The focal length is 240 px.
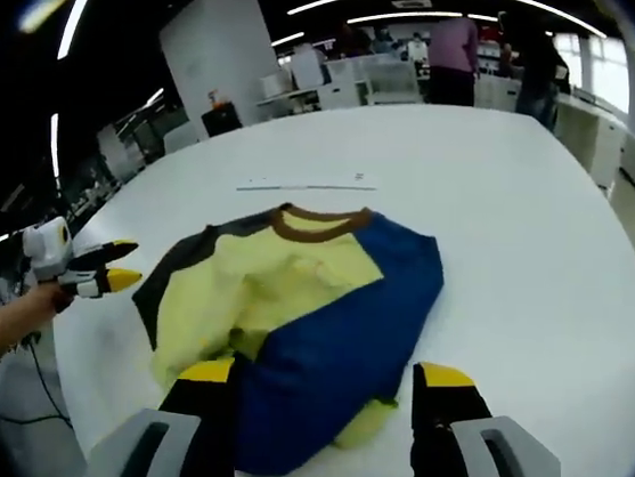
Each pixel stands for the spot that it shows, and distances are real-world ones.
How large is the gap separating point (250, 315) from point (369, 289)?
100 mm

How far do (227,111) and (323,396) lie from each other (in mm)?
2775

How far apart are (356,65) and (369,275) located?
7.243 ft

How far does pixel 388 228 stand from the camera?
0.857 ft

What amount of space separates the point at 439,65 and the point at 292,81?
1487mm

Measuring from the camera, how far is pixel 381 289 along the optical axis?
0.198 metres

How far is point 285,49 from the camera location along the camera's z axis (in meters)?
3.914

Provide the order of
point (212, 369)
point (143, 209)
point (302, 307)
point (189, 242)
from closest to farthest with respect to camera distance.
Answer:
1. point (212, 369)
2. point (302, 307)
3. point (189, 242)
4. point (143, 209)

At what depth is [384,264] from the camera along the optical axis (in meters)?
0.224

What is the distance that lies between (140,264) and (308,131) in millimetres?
560

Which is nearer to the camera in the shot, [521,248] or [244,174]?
[521,248]

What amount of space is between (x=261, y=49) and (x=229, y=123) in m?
1.180

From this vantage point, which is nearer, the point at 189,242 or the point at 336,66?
the point at 189,242

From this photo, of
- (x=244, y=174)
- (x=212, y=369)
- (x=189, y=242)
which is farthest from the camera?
(x=244, y=174)

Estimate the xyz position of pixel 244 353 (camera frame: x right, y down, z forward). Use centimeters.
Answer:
(-5.5, 8.6, 16.2)

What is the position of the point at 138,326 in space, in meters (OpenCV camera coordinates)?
(-0.249, 0.118, 0.251)

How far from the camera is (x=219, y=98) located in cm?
222.8

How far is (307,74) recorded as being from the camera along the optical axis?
1.932 m

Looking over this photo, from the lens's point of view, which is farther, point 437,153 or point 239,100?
point 239,100

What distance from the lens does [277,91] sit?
7.041 ft

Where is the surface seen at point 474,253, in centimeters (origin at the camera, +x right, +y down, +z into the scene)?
(16.2, 1.4, 21.2)

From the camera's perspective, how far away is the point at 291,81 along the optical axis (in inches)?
84.07

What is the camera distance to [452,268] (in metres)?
0.209
